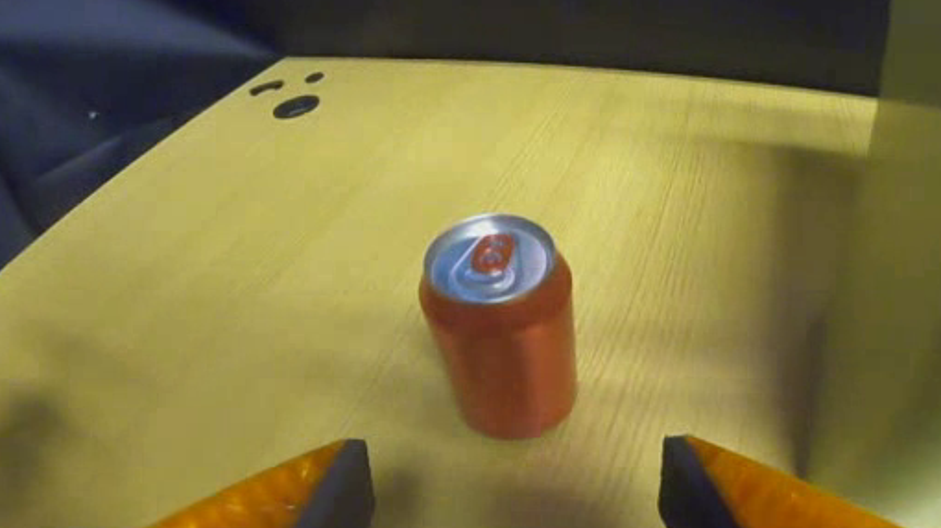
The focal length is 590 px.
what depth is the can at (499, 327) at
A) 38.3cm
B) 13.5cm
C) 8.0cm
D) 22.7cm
D
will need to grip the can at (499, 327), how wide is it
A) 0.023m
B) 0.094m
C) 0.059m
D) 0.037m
C
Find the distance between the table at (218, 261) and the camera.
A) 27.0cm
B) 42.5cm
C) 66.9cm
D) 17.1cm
B
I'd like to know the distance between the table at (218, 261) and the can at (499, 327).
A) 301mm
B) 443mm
A
